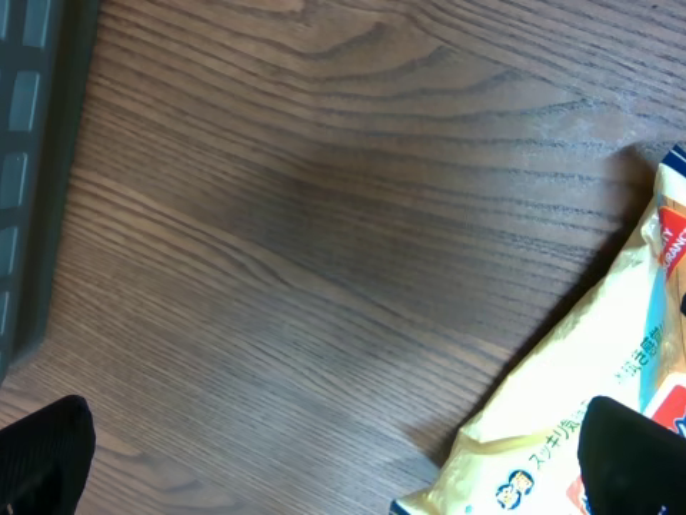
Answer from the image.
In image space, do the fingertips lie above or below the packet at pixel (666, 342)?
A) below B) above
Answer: A
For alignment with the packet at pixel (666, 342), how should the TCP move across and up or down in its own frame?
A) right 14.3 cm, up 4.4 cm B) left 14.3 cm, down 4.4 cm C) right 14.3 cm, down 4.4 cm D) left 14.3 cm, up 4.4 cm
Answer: C
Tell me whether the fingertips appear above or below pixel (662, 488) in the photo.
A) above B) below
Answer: A
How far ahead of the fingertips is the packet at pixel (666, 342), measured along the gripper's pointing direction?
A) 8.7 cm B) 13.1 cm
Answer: A
